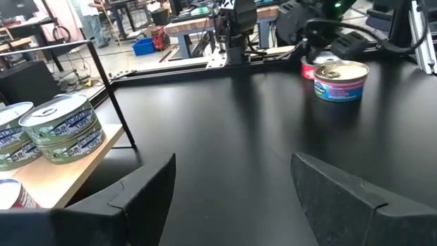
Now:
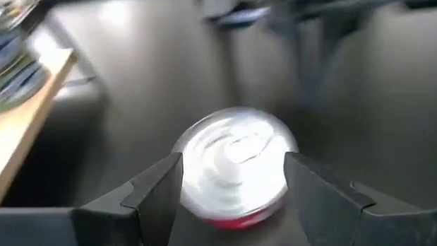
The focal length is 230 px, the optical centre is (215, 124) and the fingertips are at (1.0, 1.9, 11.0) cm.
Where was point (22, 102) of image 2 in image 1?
[80, 158]
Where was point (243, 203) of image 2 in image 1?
out of view
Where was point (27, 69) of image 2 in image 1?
[91, 135]
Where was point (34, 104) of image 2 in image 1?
[88, 160]
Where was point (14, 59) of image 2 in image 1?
[85, 128]
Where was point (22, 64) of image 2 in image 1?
[88, 132]
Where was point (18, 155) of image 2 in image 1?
[68, 195]
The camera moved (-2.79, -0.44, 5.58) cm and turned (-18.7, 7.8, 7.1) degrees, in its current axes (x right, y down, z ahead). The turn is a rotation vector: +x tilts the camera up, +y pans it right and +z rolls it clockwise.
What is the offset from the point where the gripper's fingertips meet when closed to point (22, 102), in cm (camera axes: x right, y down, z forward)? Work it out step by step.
In image 1: (80, 158)
Lens distortion: small, but there's too little parallax to triangulate reliably
Estimated depth ≈ 23.0 cm
Right of the camera ≈ -19.6 cm
Down from the camera ≈ -2.2 cm
Offset = (right, down, depth) − fingertips = (-19.6, -2.2, 23.0) − (1.0, 1.9, 11.0) = (-20.6, -4.1, 12.0) cm
Is that point where the fingertips would close? no
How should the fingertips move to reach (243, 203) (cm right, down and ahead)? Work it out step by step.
In image 1: out of view, so can't triangulate
Estimated depth ≈ 16.0 cm
Right of the camera = (x − centre x) × depth / focal length = (243 − 215) × 16.0 / 230 = 1.9 cm
Down from the camera = (y − centre y) × depth / focal length = (203 − 124) × 16.0 / 230 = 5.5 cm
Offset = (right, down, depth) − fingertips = (1.9, 5.5, 16.0) − (1.0, 1.9, 11.0) = (0.9, 3.6, 5.0) cm
Is that point where the fingertips would close? no
